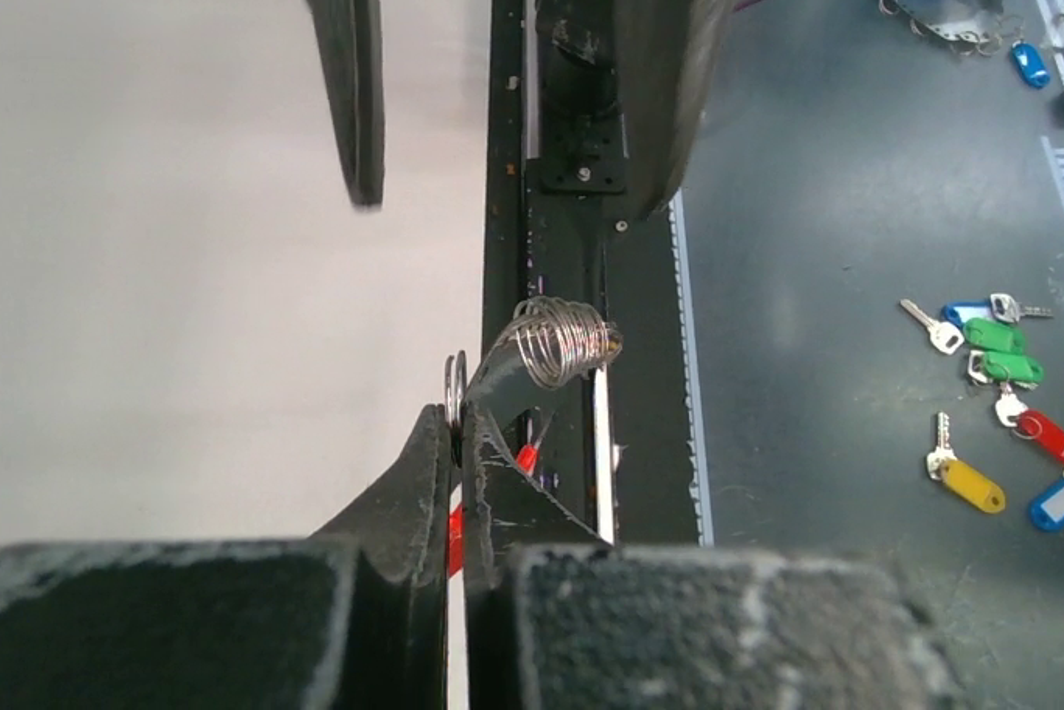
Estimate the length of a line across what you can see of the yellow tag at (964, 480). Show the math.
True size ≈ 5.0 cm
Endpoints: (941, 465), (1003, 507)
Apparent size = √((1003 - 941)² + (507 - 465)²) = 75 px
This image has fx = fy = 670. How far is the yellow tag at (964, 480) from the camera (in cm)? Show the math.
Distance from the camera = focal length · true size / apparent size = 670 · 5.0 / 75 = 44.7 cm
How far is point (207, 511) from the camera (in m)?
0.459
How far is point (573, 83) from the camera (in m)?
0.543
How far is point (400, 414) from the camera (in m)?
0.489
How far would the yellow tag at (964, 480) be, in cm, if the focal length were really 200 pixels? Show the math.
Distance from the camera = focal length · true size / apparent size = 200 · 5.0 / 75 = 13.3 cm
